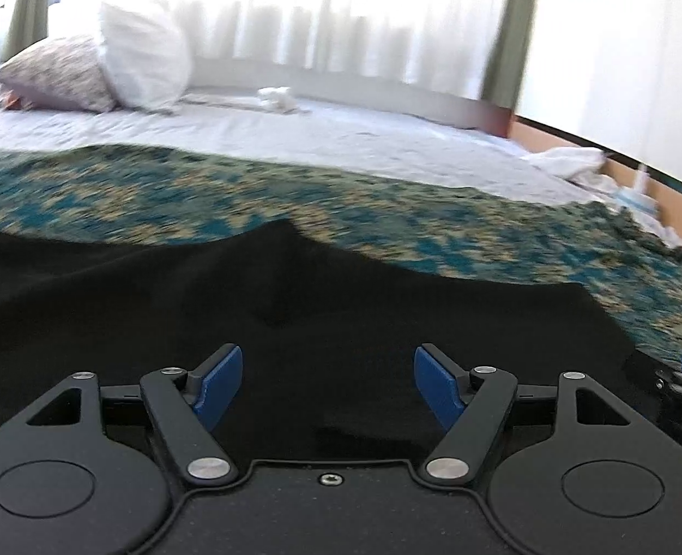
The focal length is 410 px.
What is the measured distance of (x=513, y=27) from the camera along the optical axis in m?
1.486

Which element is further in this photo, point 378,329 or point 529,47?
point 529,47

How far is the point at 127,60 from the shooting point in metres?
0.842

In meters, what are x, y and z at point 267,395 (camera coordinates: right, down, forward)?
(-0.040, 0.065, 0.214)

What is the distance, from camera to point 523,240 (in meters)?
0.528

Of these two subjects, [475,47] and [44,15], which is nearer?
[44,15]

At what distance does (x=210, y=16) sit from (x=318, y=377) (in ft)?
5.416

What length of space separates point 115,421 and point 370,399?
0.163m

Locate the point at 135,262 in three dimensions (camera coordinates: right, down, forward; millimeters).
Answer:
(-147, -9, 266)

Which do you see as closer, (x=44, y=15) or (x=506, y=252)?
(x=506, y=252)

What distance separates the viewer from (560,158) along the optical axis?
1036 mm

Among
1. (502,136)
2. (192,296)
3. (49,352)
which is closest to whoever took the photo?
(49,352)

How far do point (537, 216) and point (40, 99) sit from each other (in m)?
1.248

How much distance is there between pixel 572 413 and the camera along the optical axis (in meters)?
0.074

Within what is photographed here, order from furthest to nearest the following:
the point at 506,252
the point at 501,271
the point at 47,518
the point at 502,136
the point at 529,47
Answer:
1. the point at 502,136
2. the point at 529,47
3. the point at 506,252
4. the point at 501,271
5. the point at 47,518

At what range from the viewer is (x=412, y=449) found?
7.90 inches

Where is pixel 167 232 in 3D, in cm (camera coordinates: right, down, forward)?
(-16.6, -4.1, 36.4)

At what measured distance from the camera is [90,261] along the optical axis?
0.270 m

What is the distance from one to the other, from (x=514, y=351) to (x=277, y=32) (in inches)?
62.84

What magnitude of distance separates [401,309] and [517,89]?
66.62 inches

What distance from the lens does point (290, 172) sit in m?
0.602

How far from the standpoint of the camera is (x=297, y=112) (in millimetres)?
1242

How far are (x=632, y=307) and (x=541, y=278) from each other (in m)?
0.128
